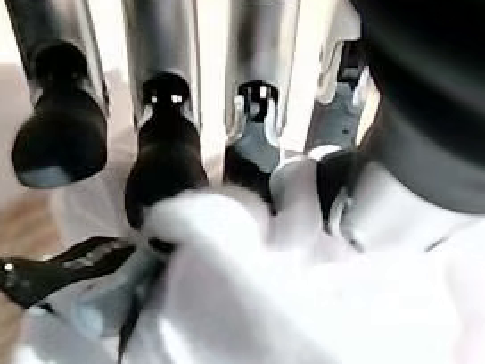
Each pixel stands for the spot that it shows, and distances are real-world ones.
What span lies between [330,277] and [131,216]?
0.05 m

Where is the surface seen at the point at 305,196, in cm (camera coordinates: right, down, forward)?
(1.4, 0.4, 12.5)

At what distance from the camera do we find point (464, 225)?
9.9 centimetres

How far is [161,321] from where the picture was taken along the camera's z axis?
0.10 meters

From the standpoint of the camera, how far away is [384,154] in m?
0.09

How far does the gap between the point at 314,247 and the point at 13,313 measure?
0.10 meters

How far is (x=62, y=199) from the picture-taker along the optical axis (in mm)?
144

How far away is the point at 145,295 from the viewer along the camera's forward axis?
101mm

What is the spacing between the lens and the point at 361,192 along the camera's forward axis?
104mm

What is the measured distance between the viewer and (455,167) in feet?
0.26

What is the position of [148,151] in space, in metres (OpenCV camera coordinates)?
(-0.019, -0.006, 0.114)

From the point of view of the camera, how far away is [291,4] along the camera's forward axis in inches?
5.24

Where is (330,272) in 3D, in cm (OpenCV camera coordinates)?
(2.0, 2.1, 12.7)

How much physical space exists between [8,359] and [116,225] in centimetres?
6.2

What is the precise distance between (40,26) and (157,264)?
2.09 inches

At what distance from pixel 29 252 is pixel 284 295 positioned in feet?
0.30

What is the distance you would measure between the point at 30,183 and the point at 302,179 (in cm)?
5.9

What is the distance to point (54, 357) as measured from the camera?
0.13 m
